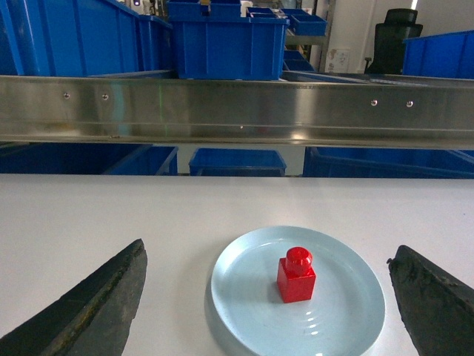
- finger-to-red plastic block gap (cm): 21.5
- wrist-cam vertical offset from the gripper's centerline to the light blue plate (cm): 19.4 down
- required lateral move for the light blue plate: right
